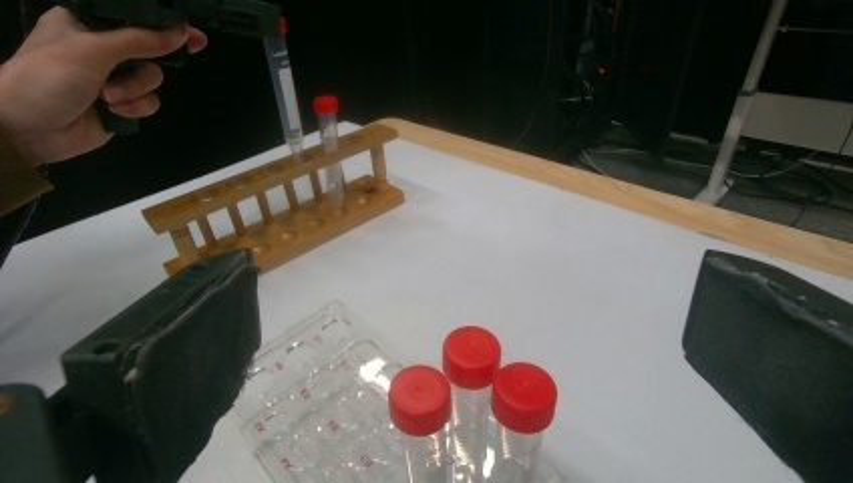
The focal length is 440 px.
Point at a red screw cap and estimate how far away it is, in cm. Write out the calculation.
Location: (526, 387)
Endpoints: (520, 431), (528, 363)
Span in pixels = √((528 - 520)² + (431 - 363)²) = 68 px
Actual span ≈ 2.2 cm
Distance = focal length × actual span / span in pixels = 440 × 2.2 / 68 = 14.2 cm
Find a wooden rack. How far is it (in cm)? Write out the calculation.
Location: (292, 230)
Endpoints: (177, 250), (385, 173)
Span in pixels = √((385 - 177)² + (250 - 173)²) = 222 px
Actual span ≈ 21.6 cm
Distance = focal length × actual span / span in pixels = 440 × 21.6 / 222 = 42.8 cm
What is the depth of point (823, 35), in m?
1.455
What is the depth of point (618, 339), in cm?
31.6
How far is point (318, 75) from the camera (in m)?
1.409
